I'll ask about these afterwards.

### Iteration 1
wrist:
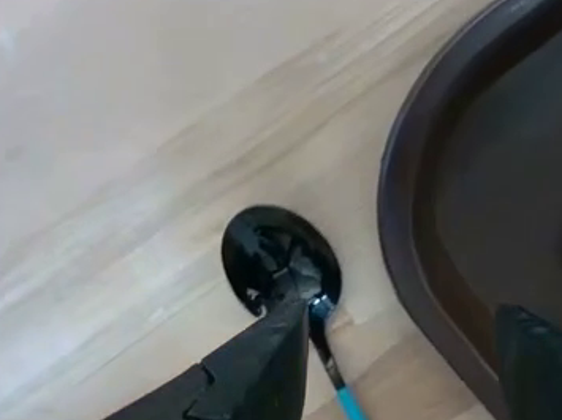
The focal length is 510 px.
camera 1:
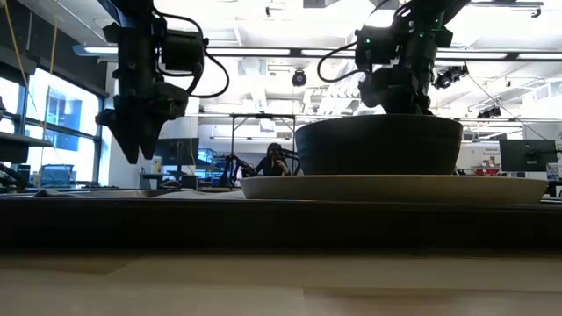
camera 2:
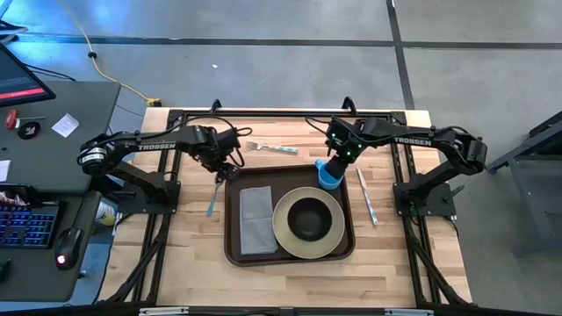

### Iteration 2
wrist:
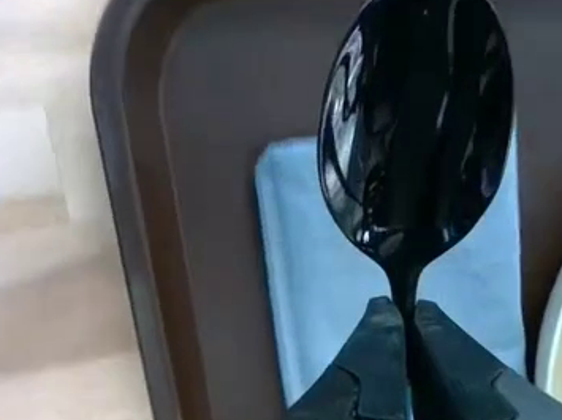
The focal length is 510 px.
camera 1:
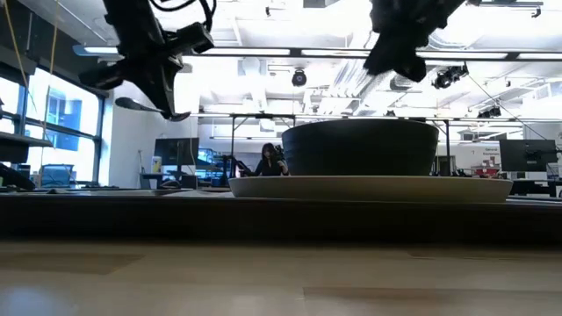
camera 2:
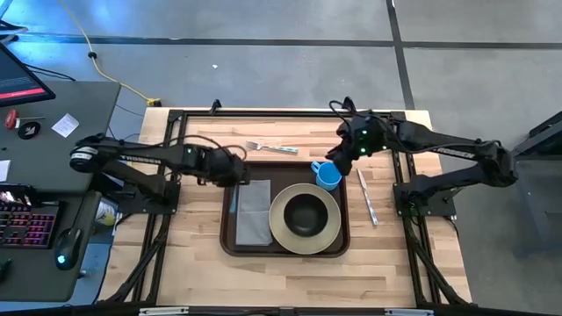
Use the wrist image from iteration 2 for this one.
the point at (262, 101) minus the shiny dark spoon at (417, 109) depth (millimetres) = 125
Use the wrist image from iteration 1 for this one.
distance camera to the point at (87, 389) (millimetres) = 184
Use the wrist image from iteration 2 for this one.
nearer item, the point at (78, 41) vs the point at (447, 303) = point at (78, 41)
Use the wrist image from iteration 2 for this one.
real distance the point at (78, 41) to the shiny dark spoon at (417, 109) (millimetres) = 152
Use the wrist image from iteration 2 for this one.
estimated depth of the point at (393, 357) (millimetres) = 75
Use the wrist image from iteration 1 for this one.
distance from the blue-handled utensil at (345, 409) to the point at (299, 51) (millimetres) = 124
